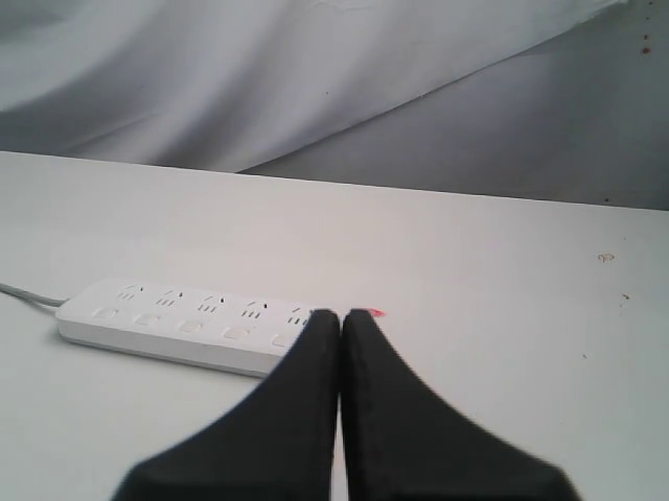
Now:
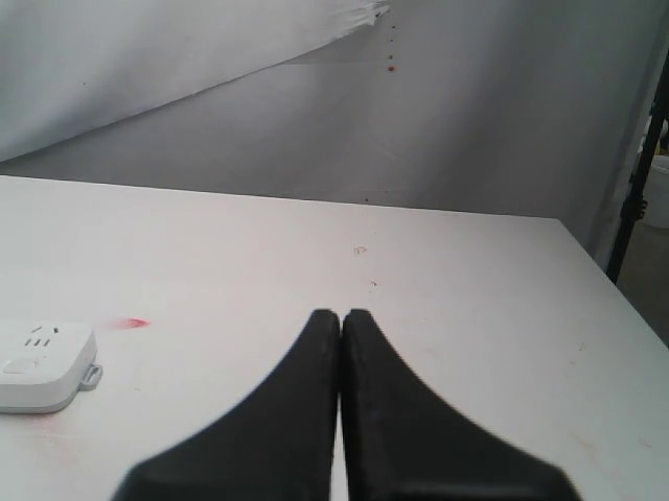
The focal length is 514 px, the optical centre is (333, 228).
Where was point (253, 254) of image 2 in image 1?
[482, 255]
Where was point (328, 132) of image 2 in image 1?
[564, 125]
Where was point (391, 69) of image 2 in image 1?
[646, 51]
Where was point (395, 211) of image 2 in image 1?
[650, 214]
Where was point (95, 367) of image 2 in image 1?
hidden
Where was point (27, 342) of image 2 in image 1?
[289, 320]
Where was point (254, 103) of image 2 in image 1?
[482, 100]
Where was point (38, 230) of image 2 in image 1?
[290, 224]
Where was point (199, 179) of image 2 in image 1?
[422, 178]
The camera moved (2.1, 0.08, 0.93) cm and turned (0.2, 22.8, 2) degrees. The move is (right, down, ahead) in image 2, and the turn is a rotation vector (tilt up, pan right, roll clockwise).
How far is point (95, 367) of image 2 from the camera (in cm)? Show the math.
In image 1: hidden, so can't triangulate
Depth by eye ≈ 37.9 cm
